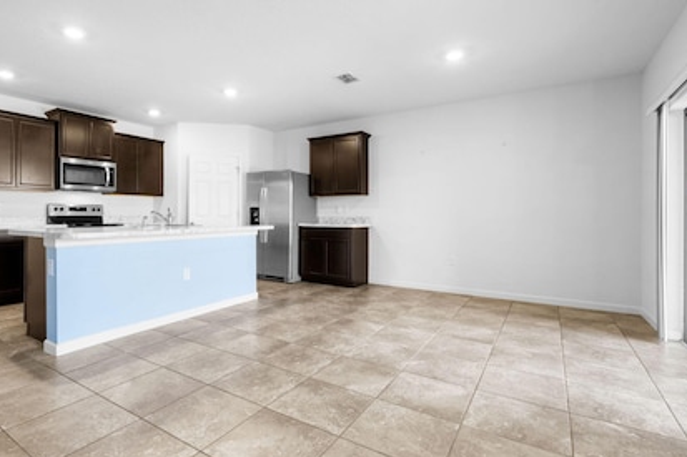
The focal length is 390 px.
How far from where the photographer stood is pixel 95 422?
1.86 meters

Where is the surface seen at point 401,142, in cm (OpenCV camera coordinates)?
(79, -131, 591)

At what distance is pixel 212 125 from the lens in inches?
251

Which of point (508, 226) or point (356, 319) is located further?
point (508, 226)

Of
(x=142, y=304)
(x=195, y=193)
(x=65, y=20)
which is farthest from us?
(x=195, y=193)

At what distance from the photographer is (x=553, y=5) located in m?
3.02

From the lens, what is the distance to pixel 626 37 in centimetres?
368

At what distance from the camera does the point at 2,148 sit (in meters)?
4.04

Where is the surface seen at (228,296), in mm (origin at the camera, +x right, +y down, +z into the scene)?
(-1384, 786, 4389)

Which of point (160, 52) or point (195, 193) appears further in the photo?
point (195, 193)

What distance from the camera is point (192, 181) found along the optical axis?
6193 mm

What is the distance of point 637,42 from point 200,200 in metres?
5.75

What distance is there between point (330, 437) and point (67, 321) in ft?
7.39

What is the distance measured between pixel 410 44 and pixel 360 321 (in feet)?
8.81

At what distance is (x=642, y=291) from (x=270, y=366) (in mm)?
4120

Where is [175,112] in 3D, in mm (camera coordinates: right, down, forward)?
(-2623, -1799, 5508)

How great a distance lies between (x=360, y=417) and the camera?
2143mm

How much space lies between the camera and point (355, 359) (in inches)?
117

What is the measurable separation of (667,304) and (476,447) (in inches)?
114

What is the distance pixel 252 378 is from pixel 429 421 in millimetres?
1100

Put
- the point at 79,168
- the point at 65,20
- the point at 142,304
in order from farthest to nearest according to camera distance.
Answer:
the point at 79,168, the point at 142,304, the point at 65,20

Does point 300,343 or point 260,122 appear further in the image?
point 260,122

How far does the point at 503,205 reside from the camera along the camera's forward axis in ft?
17.5
